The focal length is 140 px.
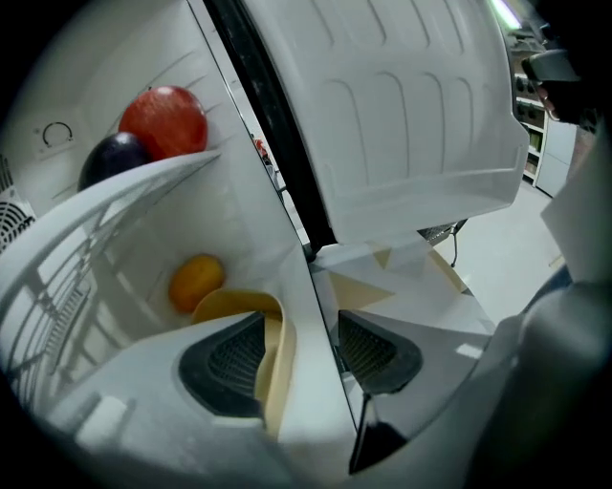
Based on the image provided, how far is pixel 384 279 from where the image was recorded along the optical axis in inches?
8.12

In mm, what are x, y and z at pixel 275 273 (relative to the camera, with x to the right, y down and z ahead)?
(-45, 46, 208)

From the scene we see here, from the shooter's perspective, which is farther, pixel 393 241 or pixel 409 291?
pixel 393 241

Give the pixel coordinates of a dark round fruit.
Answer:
(113, 157)

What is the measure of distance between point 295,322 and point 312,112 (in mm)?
227

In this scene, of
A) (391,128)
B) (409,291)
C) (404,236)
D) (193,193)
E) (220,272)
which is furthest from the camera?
(404,236)

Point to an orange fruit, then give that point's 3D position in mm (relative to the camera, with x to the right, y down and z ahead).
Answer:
[195, 280], at (-158, 54, 174)

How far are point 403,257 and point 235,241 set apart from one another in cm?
27.5

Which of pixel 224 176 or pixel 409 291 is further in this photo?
pixel 409 291

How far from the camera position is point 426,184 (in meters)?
0.159

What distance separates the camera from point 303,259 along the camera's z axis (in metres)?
0.212

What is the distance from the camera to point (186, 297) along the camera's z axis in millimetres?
162

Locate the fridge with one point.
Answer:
(239, 216)

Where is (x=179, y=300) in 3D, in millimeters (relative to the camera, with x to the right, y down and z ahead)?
(-181, 82, 159)

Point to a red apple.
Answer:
[164, 122]

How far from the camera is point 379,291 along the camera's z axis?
0.197 metres

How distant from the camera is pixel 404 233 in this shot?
250 mm

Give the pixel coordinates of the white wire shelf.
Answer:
(105,204)

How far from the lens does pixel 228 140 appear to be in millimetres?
128

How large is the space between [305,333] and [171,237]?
0.738ft

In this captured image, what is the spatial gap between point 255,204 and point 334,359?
7.80 inches

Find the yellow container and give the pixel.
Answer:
[241, 306]

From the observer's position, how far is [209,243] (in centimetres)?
19.9
